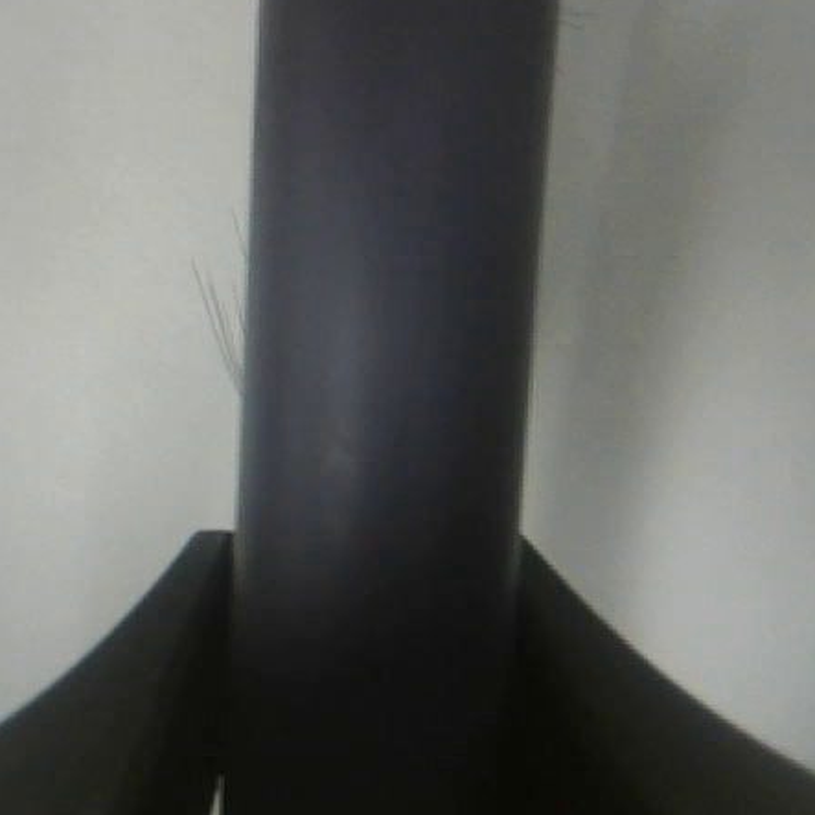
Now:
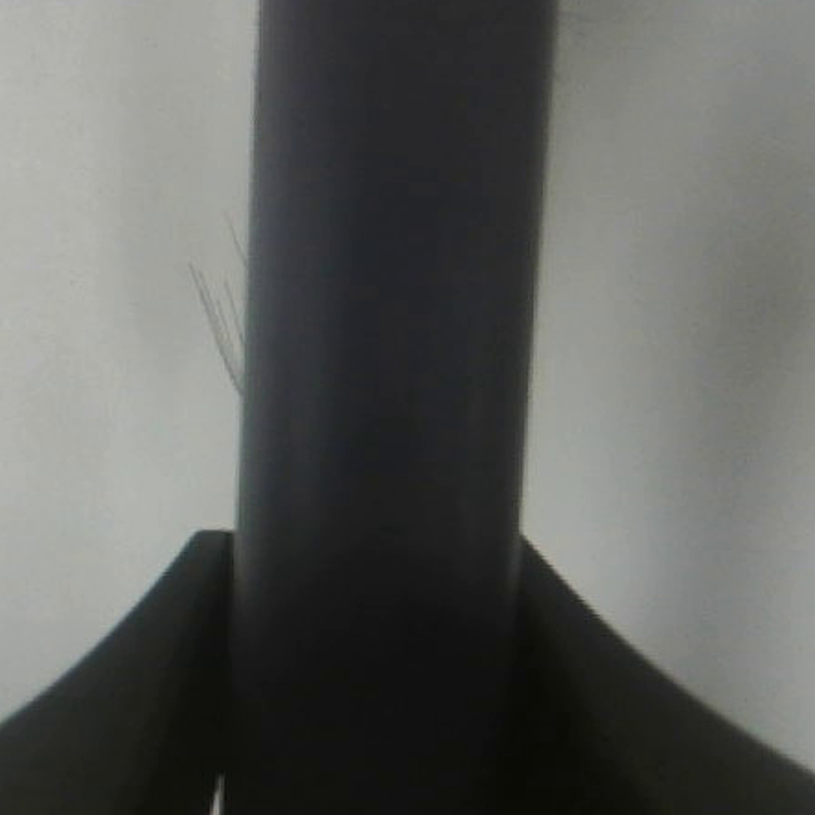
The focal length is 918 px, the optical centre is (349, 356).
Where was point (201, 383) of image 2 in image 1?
hidden
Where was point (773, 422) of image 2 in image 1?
out of view
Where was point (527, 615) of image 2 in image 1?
on the gripper
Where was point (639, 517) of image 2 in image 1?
out of view
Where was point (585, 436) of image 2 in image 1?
out of view
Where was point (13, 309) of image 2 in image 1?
hidden
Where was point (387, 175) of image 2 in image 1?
moved
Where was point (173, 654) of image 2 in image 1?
on the gripper
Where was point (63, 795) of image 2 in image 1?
on the gripper
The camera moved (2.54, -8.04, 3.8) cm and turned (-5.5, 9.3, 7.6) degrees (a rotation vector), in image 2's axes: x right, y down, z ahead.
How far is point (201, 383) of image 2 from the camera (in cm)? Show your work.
Same point in image 1: hidden, so can't triangulate
Estimated depth ≈ 22.7 cm
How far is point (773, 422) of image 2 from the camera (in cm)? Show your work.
Same point in image 1: out of view, so can't triangulate
Estimated depth ≈ 25.6 cm
